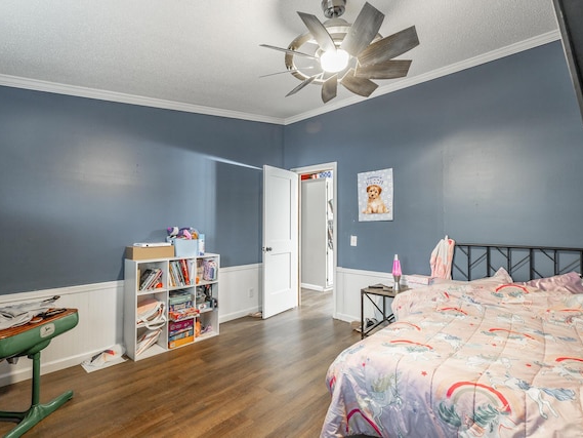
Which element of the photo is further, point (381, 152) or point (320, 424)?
point (381, 152)

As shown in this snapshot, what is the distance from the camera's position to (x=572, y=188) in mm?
2313

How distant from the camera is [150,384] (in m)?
2.33

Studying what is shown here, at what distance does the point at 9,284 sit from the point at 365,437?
301 cm

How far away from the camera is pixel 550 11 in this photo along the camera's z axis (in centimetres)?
208

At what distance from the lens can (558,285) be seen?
2.17m

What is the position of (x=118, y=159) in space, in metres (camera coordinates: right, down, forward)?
(-1.81, -0.62, 3.02)

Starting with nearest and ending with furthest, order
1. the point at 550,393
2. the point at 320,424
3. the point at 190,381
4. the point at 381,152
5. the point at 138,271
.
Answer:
the point at 550,393 → the point at 320,424 → the point at 190,381 → the point at 138,271 → the point at 381,152

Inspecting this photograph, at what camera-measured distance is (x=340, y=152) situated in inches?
148

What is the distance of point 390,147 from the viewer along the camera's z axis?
3.32 meters

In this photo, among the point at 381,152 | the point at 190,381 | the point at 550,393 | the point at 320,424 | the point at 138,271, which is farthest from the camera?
the point at 381,152

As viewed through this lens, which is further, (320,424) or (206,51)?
(206,51)

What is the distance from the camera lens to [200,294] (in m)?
3.34

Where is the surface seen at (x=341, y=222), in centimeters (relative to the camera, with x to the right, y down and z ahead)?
(63, 4, 373)

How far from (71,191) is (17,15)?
141 cm

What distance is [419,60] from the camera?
2710 millimetres

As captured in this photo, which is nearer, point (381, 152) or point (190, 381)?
point (190, 381)

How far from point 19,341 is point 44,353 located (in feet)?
3.69

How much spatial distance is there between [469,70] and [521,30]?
499mm

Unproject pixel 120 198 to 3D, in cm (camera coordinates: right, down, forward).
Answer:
(-179, -21, 302)

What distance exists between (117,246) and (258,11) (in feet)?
8.27

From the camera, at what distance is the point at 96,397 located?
216cm

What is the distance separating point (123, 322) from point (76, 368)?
1.69ft
